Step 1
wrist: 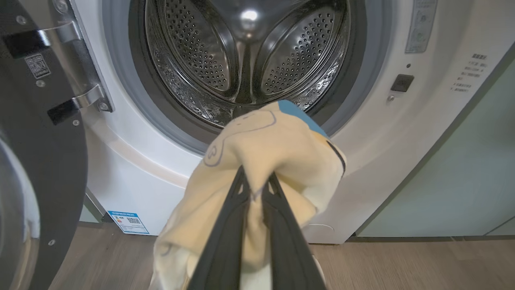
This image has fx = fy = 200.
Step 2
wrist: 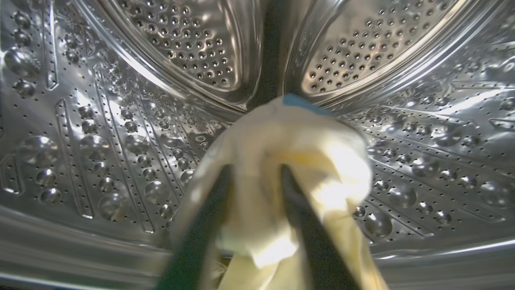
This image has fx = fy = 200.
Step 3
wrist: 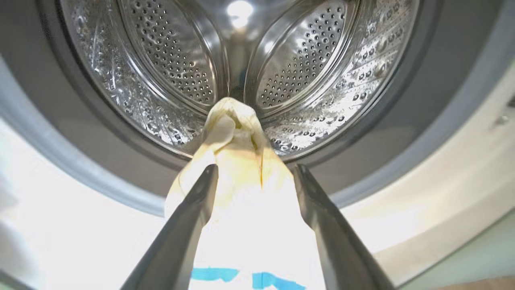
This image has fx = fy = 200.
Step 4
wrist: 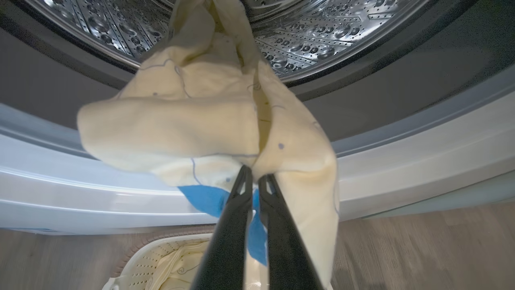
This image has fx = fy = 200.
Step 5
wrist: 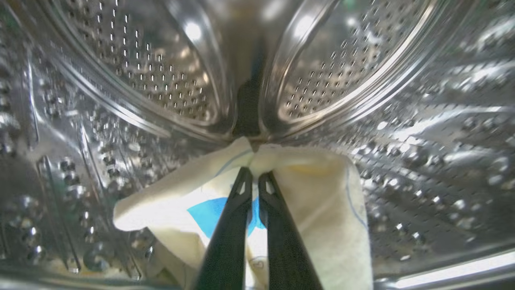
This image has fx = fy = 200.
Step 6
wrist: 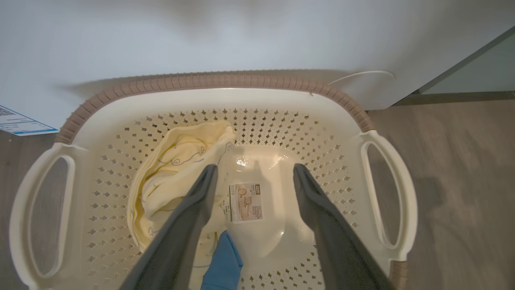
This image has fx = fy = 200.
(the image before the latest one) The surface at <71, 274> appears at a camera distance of 4.6in.
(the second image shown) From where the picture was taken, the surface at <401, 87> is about 8.7in away.
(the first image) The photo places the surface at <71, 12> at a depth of 7.6in.
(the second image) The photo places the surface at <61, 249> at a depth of 3.7in.
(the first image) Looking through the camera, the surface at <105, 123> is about 11.6in away.
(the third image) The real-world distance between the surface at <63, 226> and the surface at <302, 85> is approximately 17.9in.
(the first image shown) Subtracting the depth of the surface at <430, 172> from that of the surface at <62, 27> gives -5.8in.
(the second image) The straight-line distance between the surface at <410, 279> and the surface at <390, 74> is 8.7in.
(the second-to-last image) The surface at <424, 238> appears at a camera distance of 5.9in.
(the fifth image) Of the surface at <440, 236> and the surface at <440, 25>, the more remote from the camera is the surface at <440, 25>.
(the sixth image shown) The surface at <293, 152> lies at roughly 12.2in from the camera.
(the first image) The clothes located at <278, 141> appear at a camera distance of 4.0in.
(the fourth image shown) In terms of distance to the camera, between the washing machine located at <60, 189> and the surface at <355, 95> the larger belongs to the washing machine located at <60, 189>.
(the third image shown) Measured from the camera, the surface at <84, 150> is 5.8in away.
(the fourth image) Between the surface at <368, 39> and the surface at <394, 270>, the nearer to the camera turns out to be the surface at <368, 39>.
